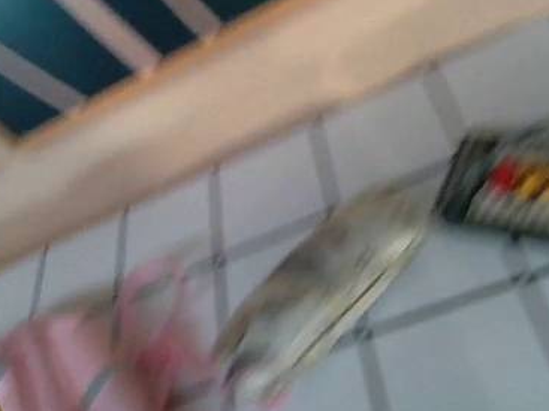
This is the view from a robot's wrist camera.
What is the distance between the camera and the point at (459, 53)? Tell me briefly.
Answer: About 0.460 m.
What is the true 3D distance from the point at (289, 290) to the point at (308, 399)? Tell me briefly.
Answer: 0.068 m or so.
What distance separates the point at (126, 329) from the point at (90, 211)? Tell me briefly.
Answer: I'd say 0.140 m.
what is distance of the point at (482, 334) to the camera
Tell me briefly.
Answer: Depth: 0.334 m.
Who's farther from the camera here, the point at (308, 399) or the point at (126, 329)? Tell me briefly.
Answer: The point at (126, 329) is deeper.
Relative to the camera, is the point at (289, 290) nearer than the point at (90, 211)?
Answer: yes
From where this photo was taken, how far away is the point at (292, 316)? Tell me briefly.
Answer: Roughly 0.356 m from the viewpoint.
